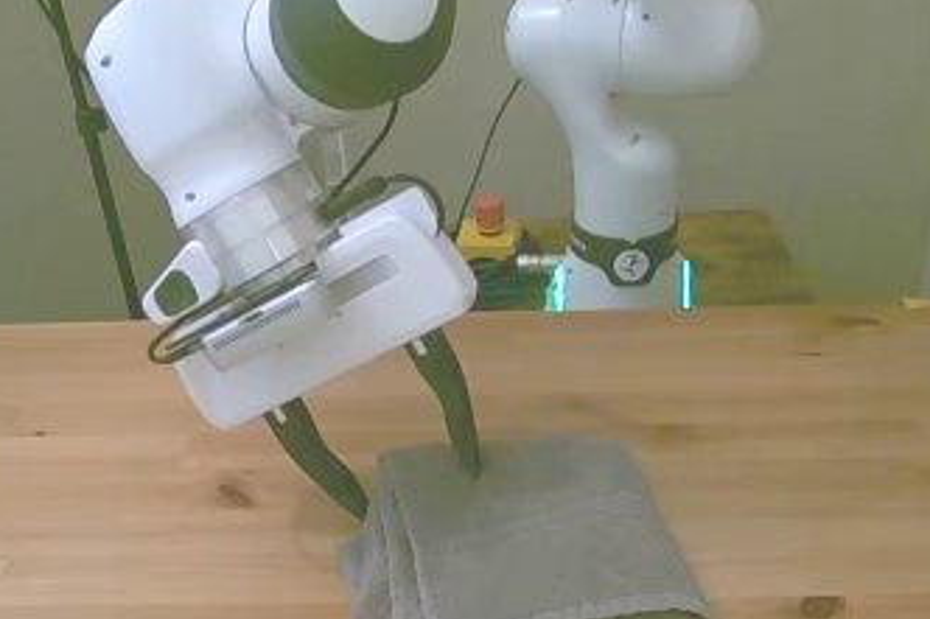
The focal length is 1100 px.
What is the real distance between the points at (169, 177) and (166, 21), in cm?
8.6
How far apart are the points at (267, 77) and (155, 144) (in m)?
0.076
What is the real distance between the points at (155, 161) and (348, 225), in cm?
11.6
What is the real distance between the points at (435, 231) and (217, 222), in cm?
12.7
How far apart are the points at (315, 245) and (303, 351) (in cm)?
6.8
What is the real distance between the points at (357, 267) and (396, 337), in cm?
4.8
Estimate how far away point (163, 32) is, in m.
0.611
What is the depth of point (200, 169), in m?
0.629
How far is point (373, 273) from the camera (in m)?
0.658
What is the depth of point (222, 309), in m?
0.674
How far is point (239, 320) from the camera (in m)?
0.686
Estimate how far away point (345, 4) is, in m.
0.567
